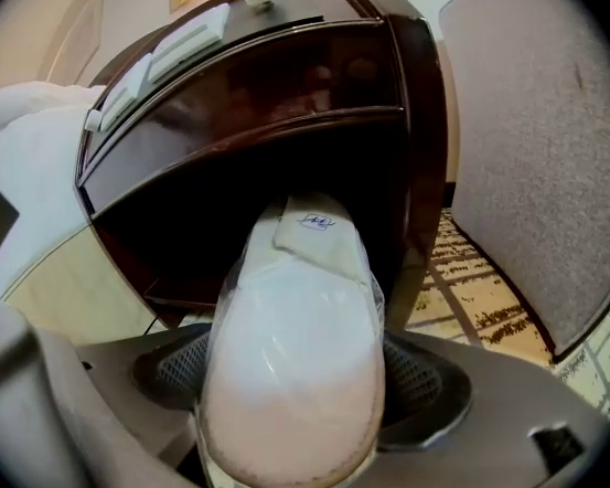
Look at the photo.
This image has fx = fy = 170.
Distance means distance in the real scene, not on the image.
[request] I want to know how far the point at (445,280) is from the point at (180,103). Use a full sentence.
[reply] The point at (180,103) lies at a distance from the point at (445,280) of about 505 mm.
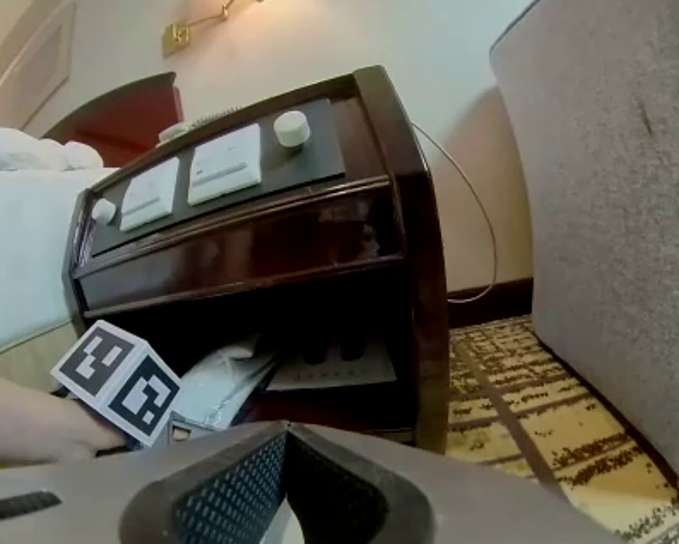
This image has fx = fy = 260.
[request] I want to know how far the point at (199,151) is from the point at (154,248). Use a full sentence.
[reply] The point at (154,248) lies at a distance from the point at (199,151) of about 129 mm.
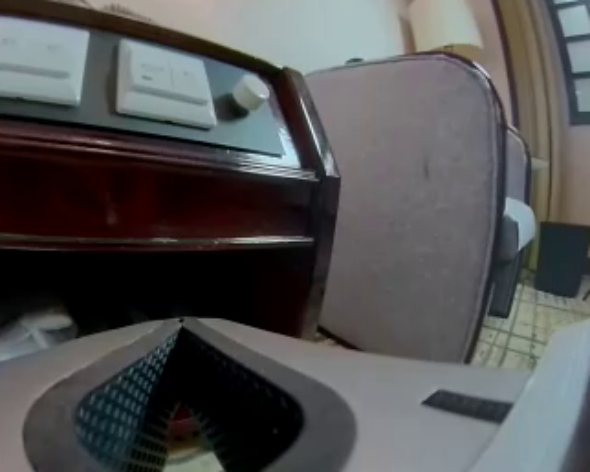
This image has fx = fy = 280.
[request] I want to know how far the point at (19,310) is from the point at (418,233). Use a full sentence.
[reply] The point at (418,233) lies at a distance from the point at (19,310) of about 639 mm.
